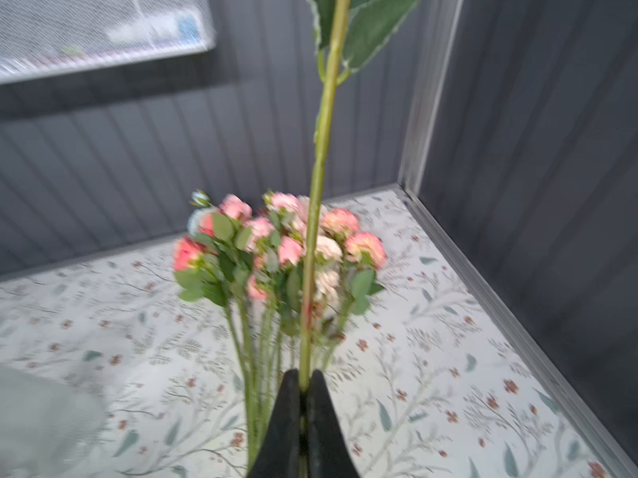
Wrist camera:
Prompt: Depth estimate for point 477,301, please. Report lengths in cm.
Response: About 46.2 cm

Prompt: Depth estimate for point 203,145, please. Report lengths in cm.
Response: About 51.7 cm

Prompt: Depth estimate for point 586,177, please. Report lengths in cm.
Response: About 33.0 cm

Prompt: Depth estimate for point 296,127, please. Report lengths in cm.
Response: About 54.5 cm

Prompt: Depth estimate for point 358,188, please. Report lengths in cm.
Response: About 69.4 cm

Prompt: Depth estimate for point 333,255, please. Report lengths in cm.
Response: About 45.5 cm

